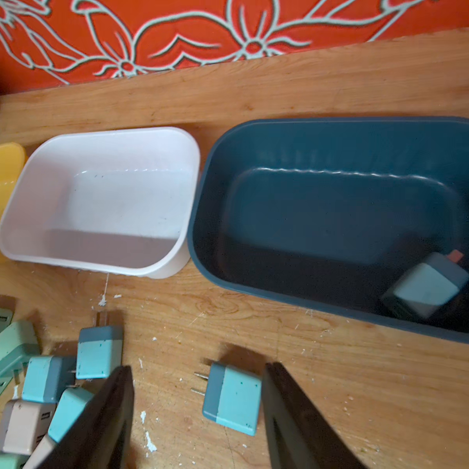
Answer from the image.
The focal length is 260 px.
how far is the hand from the plug at (233, 389) at the finger tips
(Unit: mm) No need to be exact. Reply in plain English. Answer: The Euclidean distance from the gripper fingertips to the plug at (233, 389) is 151 mm.
Does the dark blue bin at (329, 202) lie left or right of the jaws? Reply in plain English. Answer: For alignment with the dark blue bin, the direction of travel is right.
Along the gripper's pointing direction, how far is the fingertip plane from the dark blue bin in mm? No need to be exact. Reply in plain English. Answer: The along-axis distance from the fingertips to the dark blue bin works out to 199 mm.
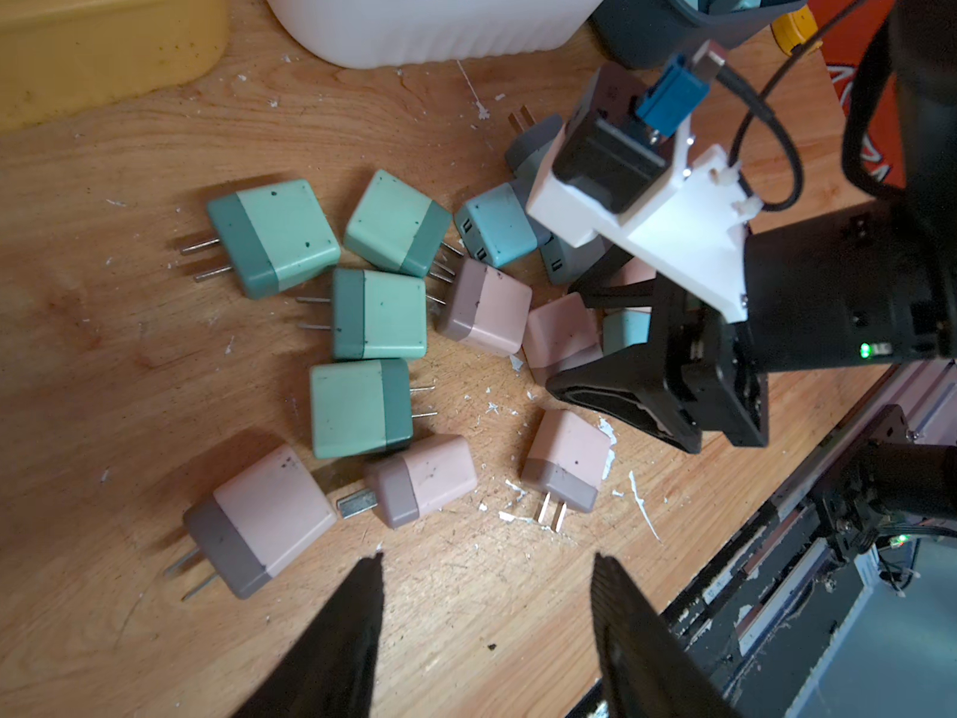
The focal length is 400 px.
how far is the hand from the yellow bin at (27, 66) at the finger tips
(Unit: mm) No need to be exact. Reply in plain English. Answer: The Euclidean distance from the gripper fingertips to the yellow bin at (27, 66) is 221 mm.
Does the mint green plug at (274, 233) lie left or right of the jaws? Reply in plain English. Answer: For alignment with the mint green plug at (274, 233), the direction of travel is left.
Along the gripper's pointing direction, how far is the fingertip plane from the mint green plug at (274, 233) in mm? No need to be exact. Reply in plain English. Answer: The along-axis distance from the fingertips to the mint green plug at (274, 233) works out to 122 mm.
